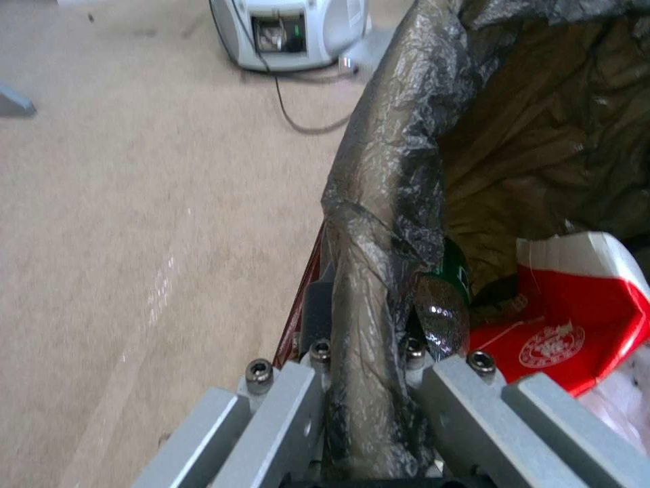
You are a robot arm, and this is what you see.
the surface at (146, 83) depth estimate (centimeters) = 107.5
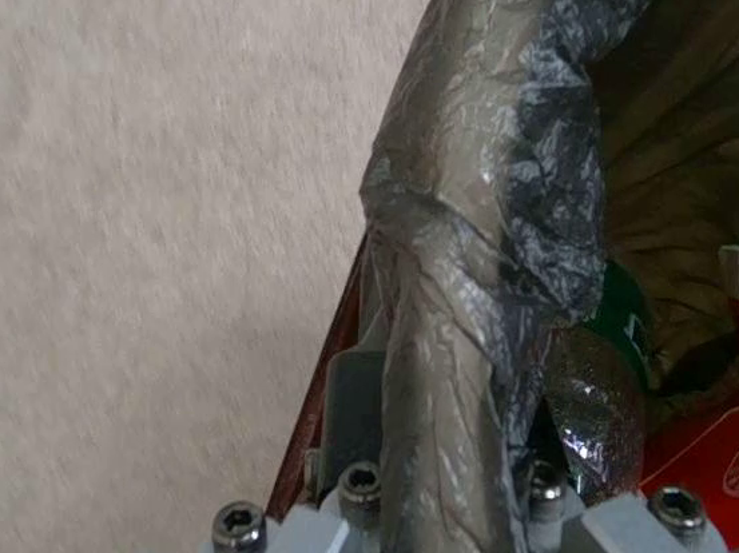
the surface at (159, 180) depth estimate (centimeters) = 44.3
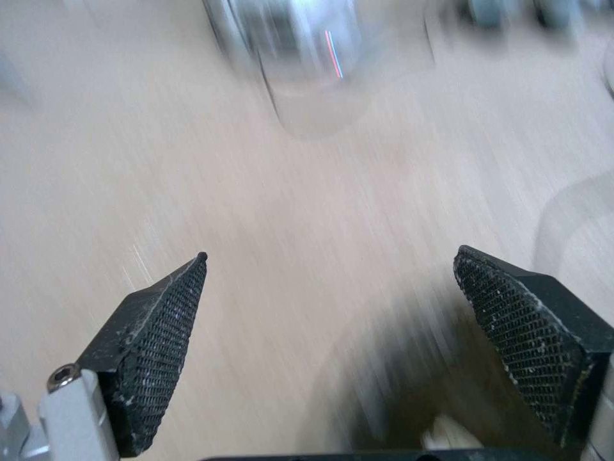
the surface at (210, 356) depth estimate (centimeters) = 44.8
